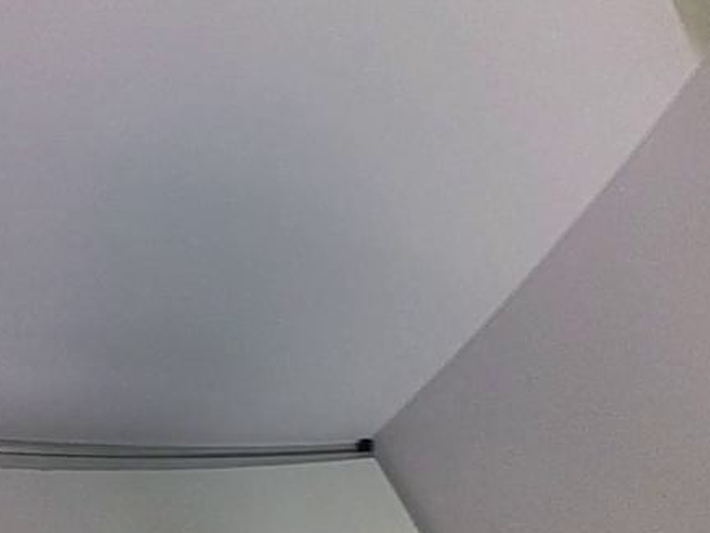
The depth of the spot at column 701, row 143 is 0.779 m.
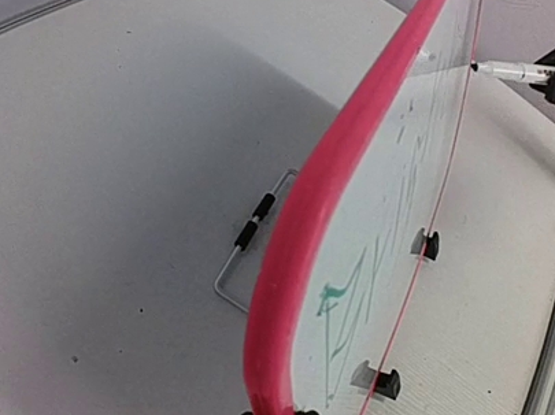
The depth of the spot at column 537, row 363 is 0.411 m.
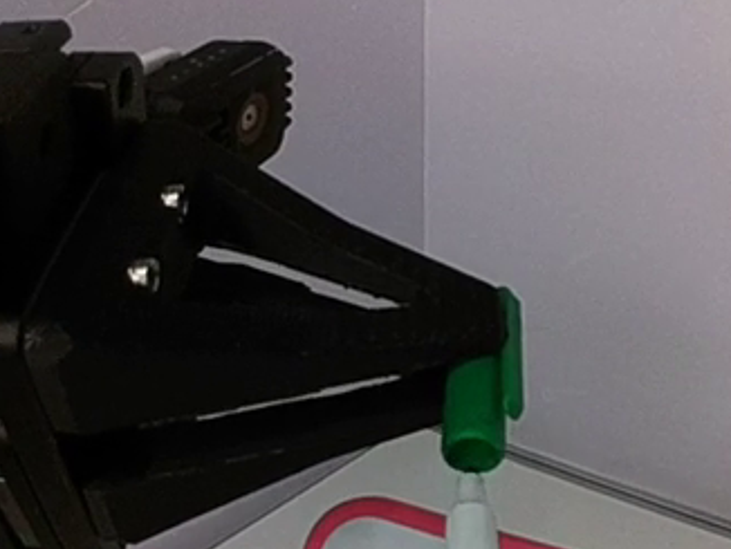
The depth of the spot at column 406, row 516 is 0.217 m.
